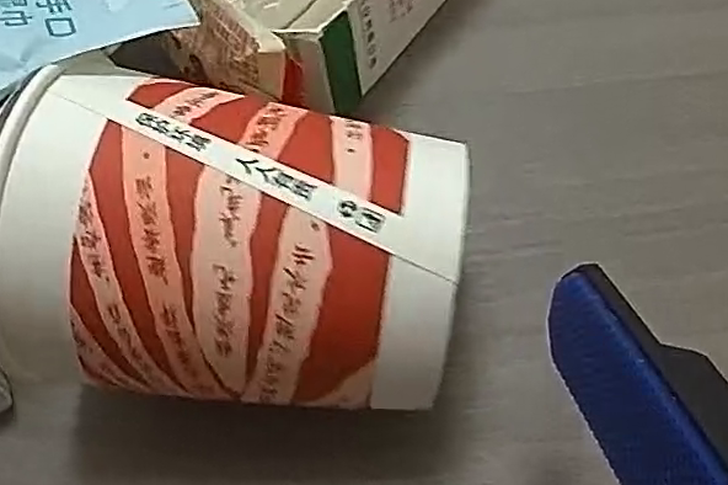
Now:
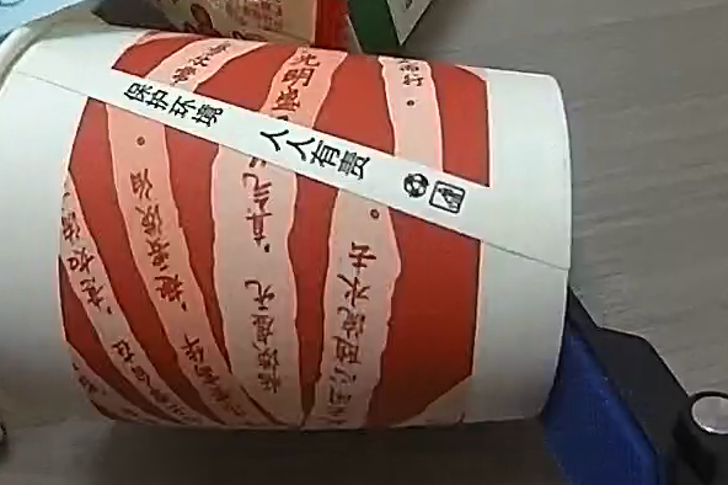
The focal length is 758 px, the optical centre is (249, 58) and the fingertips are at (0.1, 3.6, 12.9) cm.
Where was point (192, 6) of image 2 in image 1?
[191, 57]
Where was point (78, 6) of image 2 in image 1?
[110, 47]
